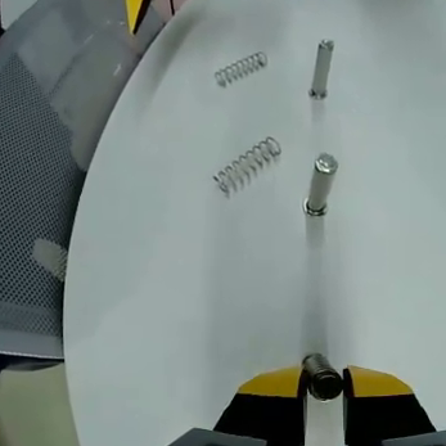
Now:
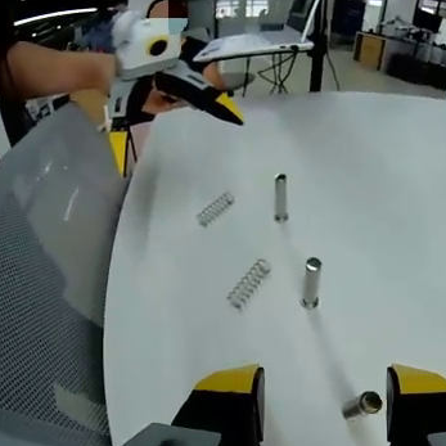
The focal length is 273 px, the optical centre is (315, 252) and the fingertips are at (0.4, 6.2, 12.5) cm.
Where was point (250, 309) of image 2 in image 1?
[240, 196]
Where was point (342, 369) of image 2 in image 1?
[325, 307]
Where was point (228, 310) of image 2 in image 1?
[212, 192]
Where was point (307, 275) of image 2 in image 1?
[317, 175]
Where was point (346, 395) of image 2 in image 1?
[318, 340]
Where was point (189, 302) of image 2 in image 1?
[172, 174]
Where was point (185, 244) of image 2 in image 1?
[193, 104]
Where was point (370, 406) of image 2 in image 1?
[318, 395]
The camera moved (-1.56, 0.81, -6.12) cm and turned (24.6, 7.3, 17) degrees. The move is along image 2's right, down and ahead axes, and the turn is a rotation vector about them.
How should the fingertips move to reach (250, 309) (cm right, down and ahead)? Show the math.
Same point in image 1: (240, 196)
Lens distortion: small
With the camera's turn undone = (240, 196) rotated by (-24.6, -7.3, -17) degrees = (203, 346)
Shift in x = 203 − 250 = -47 px
Pixels from centre = 203 − 315 = -112 px
Depth = (focal length × move right − pixels from centre × move ahead) / shift = (273 × (-1.56) − (-112) × (-6.12)) / (-47) = (-425.88 − 685.44) / (-47) = -1111.32 / (-47) = 23.6 cm
Right of the camera ≈ -5.8 cm
Down from the camera ≈ 5.1 cm
From the fingertips = (right, down, depth) − fingertips = (-5.8, 5.1, 23.6) − (0.4, 6.2, 12.5) = (-6.2, -1.1, 11.1) cm
Would the fingertips close on that exact spot? no
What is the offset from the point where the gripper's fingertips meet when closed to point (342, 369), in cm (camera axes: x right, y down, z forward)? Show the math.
Same point in image 1: (325, 307)
Lens distortion: too large to triangulate
Depth by eye ≈ 20.6 cm
Right of the camera ≈ 2.2 cm
Down from the camera ≈ 9.5 cm
From the fingertips = (right, down, depth) − fingertips = (2.2, 9.5, 20.6) − (0.4, 6.2, 12.5) = (1.8, 3.3, 8.1) cm
Would the fingertips close on that exact spot? no
